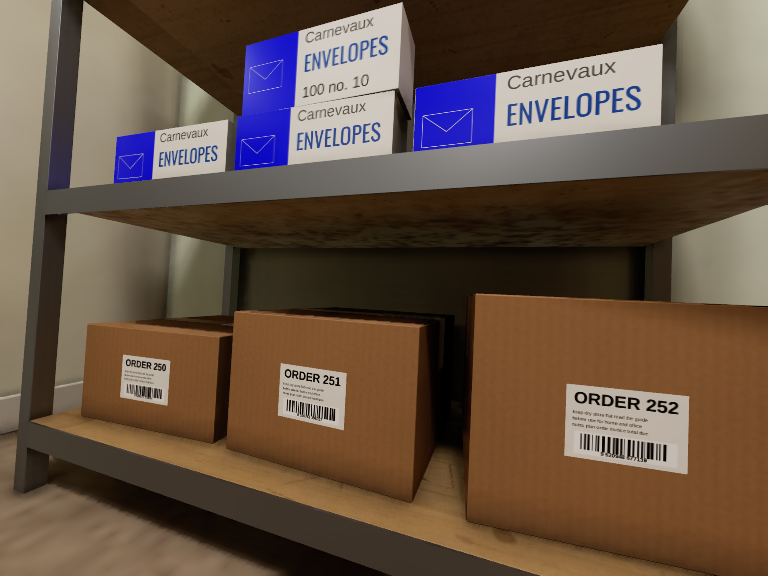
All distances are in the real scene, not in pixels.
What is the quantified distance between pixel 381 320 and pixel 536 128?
0.928ft

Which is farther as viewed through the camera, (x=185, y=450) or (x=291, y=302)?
(x=291, y=302)

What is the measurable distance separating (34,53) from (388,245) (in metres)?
0.94

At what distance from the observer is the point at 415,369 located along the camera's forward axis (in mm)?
346

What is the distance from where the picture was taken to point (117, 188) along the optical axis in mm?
447

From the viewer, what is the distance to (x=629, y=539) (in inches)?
11.12

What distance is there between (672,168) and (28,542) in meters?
0.84

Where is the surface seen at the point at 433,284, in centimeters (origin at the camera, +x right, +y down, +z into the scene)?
(12.2, -0.9, 74.8)

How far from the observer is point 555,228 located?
1.611 ft

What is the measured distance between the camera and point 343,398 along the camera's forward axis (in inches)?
14.78

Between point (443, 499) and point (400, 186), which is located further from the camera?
point (443, 499)

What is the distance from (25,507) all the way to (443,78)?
1.09m

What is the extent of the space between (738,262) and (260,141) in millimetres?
871

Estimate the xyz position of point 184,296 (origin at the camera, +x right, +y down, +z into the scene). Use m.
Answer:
(-0.662, 0.028, 1.006)

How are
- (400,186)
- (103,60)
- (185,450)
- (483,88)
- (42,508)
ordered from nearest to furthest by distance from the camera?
(400,186)
(483,88)
(185,450)
(42,508)
(103,60)

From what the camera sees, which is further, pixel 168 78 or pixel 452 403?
pixel 168 78

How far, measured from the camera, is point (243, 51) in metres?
0.64

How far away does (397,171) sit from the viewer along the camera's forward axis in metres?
0.31

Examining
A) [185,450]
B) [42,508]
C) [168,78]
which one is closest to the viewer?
[185,450]

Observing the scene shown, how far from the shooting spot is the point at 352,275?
0.82 meters

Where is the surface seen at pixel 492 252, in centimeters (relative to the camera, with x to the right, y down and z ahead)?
(25.3, -8.3, 70.8)

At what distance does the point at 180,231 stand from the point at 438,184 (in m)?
0.64

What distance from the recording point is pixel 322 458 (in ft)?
1.26
